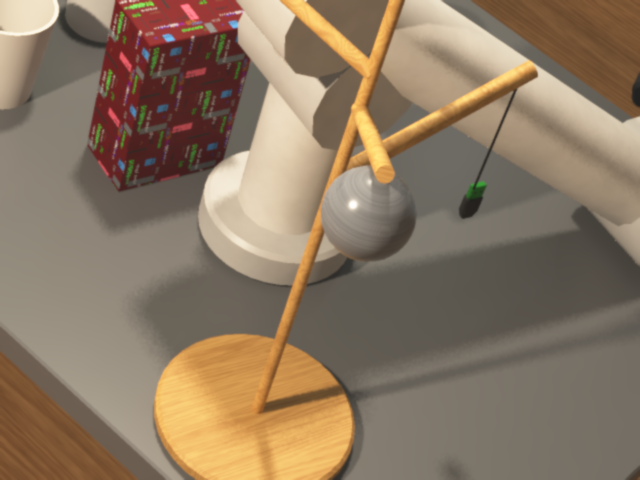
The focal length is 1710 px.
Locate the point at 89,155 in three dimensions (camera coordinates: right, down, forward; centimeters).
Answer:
(-19.8, -7.3, 146.8)

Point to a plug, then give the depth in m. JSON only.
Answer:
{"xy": [472, 200], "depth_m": 1.234}

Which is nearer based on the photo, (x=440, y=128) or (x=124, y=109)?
(x=440, y=128)

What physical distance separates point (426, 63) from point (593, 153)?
0.20m

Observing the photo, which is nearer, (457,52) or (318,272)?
(457,52)

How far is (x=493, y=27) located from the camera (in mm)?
1737

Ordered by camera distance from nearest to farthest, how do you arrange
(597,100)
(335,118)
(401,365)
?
(335,118), (401,365), (597,100)

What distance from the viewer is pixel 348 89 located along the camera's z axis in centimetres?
126.9

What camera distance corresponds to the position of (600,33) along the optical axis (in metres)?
3.03

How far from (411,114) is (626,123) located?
0.21 meters

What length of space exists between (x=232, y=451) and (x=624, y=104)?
1.78 meters

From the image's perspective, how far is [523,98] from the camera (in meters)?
1.34

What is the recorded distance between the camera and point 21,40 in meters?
1.42

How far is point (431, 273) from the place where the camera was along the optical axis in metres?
1.47

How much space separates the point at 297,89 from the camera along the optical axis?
50.33 inches

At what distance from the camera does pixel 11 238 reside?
4.527 ft

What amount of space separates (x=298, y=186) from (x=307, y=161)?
0.03m

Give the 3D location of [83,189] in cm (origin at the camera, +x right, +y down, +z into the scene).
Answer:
(-19.9, -4.3, 143.8)
